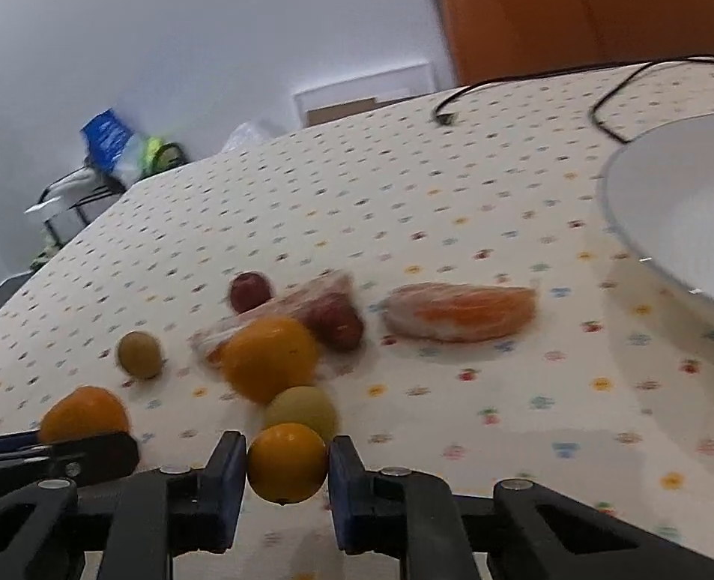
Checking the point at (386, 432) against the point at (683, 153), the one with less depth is the point at (386, 432).
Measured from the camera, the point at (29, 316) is 396 mm away.
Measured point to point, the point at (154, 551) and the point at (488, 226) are 268 mm apart.
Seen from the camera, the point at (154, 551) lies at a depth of 64 mm.
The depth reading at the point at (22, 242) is 2296 mm.
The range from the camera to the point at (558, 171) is 334 mm.
